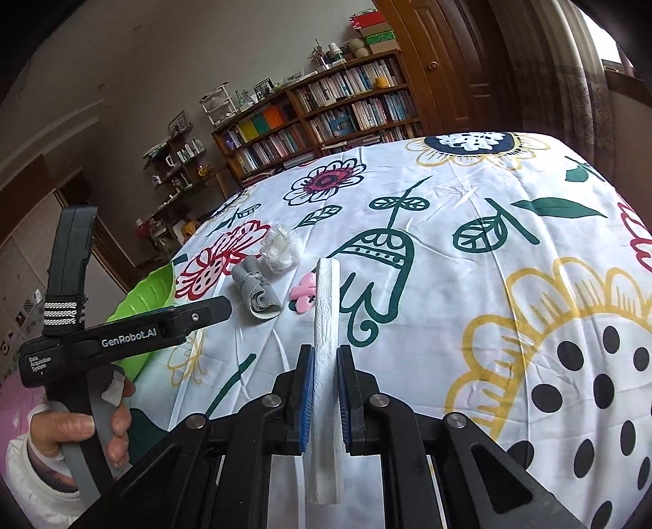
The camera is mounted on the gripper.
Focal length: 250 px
Q: Please tell me whether the grey cloth @ x=256, y=292 or the bowl @ x=146, y=292 is farther from the camera.
A: The bowl.
Q: distance camera the folded white paper towel @ x=326, y=300
I need it in inches. No need to be exact.
A: 5 inches.
Q: the flowered tablecloth @ x=468, y=252 further from lens than the surface at x=190, y=286
Return a boolean.
A: False
Q: What is the depth value of the surface at x=515, y=272? I need it in inches. No need to be exact.
A: 6 inches.
Q: For this photo, is the surface at x=275, y=239 or the surface at x=238, y=422 closer to the camera?
A: The surface at x=238, y=422.
